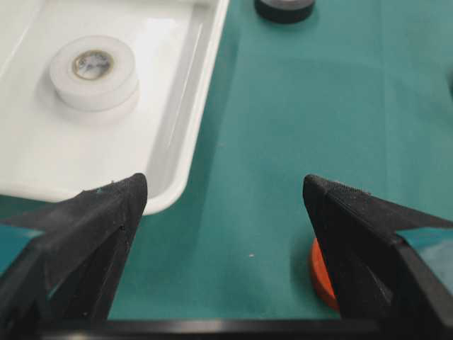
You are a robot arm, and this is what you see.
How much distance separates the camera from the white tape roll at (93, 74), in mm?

approximately 406 mm

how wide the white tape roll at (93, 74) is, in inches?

approximately 2.9 in

